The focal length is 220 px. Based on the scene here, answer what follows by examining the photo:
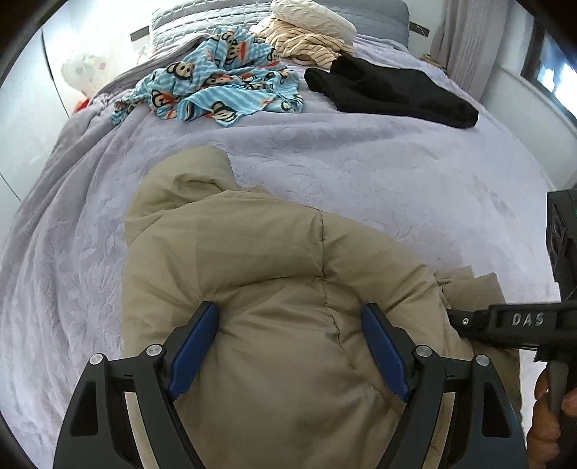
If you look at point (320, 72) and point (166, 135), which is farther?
point (320, 72)

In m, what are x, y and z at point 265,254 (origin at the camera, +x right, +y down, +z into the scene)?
(-0.013, 0.005, 0.121)

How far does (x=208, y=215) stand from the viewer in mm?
125

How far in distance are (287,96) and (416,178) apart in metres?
0.276

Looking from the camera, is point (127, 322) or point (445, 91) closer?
point (127, 322)

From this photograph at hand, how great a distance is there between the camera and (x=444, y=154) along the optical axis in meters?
0.310

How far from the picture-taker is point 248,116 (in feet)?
1.061

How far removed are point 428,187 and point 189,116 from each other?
398 millimetres

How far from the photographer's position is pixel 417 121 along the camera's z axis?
36.1 centimetres

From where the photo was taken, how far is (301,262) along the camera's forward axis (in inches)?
4.89

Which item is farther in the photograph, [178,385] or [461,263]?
[461,263]

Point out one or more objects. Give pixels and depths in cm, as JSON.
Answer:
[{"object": "bedspread", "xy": [378, 162], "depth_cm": 28.0}, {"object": "jacket", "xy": [252, 288], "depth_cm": 12.2}]

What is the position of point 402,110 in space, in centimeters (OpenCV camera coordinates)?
(24.3, -28.8, 36.8)

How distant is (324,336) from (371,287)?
0.130ft

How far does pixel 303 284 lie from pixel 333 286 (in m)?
0.018

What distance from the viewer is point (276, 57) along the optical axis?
0.465 metres

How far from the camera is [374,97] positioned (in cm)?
37.1

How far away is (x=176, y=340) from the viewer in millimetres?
77
